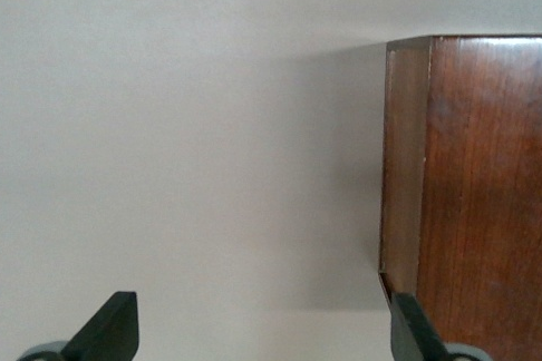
Operator: How far are the pincers' tips from the box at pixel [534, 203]? Answer in centimeters.
Robot: It's 34.9 cm.
